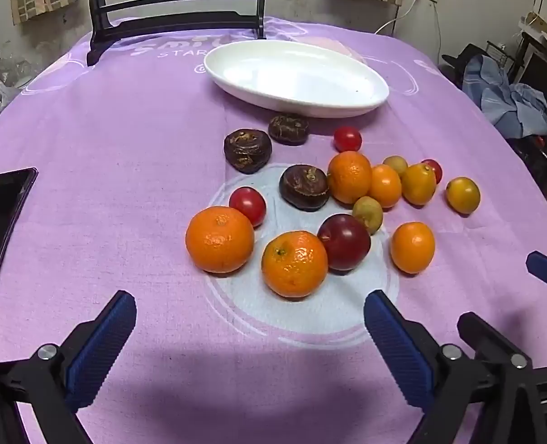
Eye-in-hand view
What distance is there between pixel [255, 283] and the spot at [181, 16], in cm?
54.8 centimeters

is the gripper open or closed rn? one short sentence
The gripper is open.

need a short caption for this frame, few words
Robot gripper over assorted fruit on a table

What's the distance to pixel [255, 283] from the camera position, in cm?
18.7 centimeters

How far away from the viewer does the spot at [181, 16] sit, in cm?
43.1 centimeters

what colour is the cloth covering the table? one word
Purple

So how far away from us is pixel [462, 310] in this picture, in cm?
18.7 centimeters

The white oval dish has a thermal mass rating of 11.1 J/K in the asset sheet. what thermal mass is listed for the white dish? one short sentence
The white dish is listed at 11.1 J/K.

